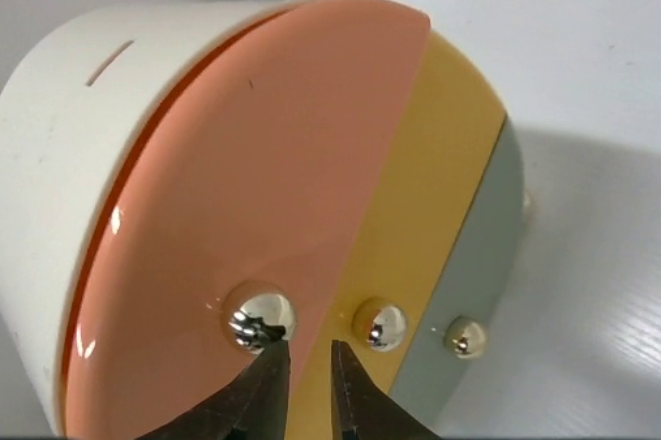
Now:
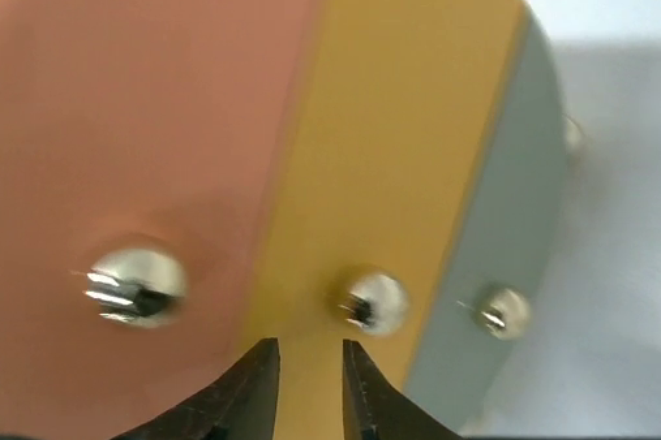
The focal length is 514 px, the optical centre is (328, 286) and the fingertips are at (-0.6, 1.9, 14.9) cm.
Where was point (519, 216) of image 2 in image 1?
[488, 264]
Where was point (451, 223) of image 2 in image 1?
[443, 266]
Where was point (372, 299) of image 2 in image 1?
[383, 323]
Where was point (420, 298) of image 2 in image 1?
[413, 325]
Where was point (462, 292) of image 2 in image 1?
[437, 321]
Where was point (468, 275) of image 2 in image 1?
[443, 308]
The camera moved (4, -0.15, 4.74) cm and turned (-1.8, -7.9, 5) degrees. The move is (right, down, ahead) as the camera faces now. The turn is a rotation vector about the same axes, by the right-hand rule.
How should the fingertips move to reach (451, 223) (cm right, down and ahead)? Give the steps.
Same point in image 1: (443, 266)
Lens distortion: small
Without the rotation = (443, 266) rotated by (1.8, 7.9, -5) degrees = (517, 235)
Parallax in x = 517 - 451 = 66 px
Pixels from centre = 517 - 328 = 189 px
Depth = (focal length * move right - pixels from centre * move ahead) / parallax = (514 * 4 - 189 * 4.74) / 66 = (2056 - 895.86) / 66 = 1160.14 / 66 = 17.6 cm
Right of the camera = (x - centre x) * depth / focal length = (451 - 328) * 17.6 / 514 = 4.2 cm
Down from the camera = (y - centre y) * depth / focal length = (223 - 286) * 17.6 / 514 = -2.2 cm
Offset = (right, down, depth) - fingertips = (4.2, -2.2, 17.6) - (-0.6, 1.9, 14.9) = (4.8, -4.1, 2.7) cm
Would the fingertips close on that exact spot? no
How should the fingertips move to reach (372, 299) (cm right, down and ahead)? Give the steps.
Same point in image 1: (383, 323)
Lens distortion: small
Without the rotation = (383, 323) rotated by (1.8, 7.9, -5) degrees = (458, 299)
Parallax in x = 458 - 372 = 86 px
Pixels from centre = 458 - 328 = 130 px
Depth = (focal length * move right - pixels from centre * move ahead) / parallax = (514 * 4 - 130 * 4.74) / 86 = (2056 - 616.2) / 86 = 1439.8 / 86 = 16.7 cm
Right of the camera = (x - centre x) * depth / focal length = (372 - 328) * 16.7 / 514 = 1.4 cm
Down from the camera = (y - centre y) * depth / focal length = (299 - 286) * 16.7 / 514 = 0.4 cm
Offset = (right, down, depth) - fingertips = (1.4, 0.4, 16.7) - (-0.6, 1.9, 14.9) = (2.0, -1.5, 1.8) cm
Would the fingertips close on that exact spot? no
